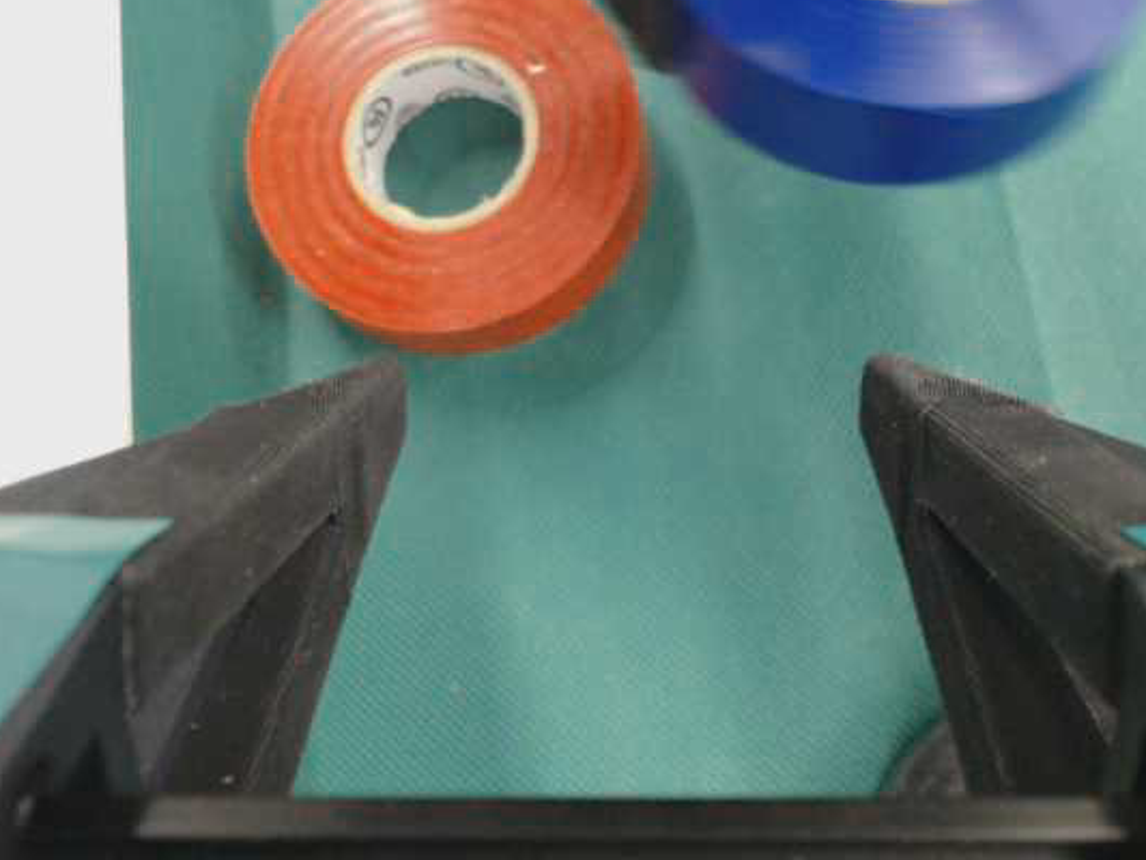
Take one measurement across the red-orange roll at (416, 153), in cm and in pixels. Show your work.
True size ~ 7.4 cm
Opposite edges: (248, 153), (646, 153)
Size in the image = 646 - 248 = 398 px
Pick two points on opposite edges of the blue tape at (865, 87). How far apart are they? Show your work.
True size ~ 5.6 cm
Opposite edges: (682, 5), (1142, 5)
Size in the image = 1142 - 682 = 460 px
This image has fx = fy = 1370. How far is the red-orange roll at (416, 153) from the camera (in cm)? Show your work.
Depth = focal length * true size / size in the image = 1370 * 7.4 / 398 = 25.5 cm
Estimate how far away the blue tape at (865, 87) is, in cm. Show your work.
Depth = focal length * true size / size in the image = 1370 * 5.6 / 460 = 16.7 cm
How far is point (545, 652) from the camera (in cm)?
24.3
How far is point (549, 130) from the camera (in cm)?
24.8
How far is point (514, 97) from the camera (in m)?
0.254
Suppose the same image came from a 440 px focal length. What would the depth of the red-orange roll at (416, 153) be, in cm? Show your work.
Depth = focal length * true size / size in the image = 440 * 7.4 / 398 = 8.2 cm
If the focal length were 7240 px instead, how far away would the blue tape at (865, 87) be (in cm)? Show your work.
Depth = focal length * true size / size in the image = 7240 * 5.6 / 460 = 88.1 cm
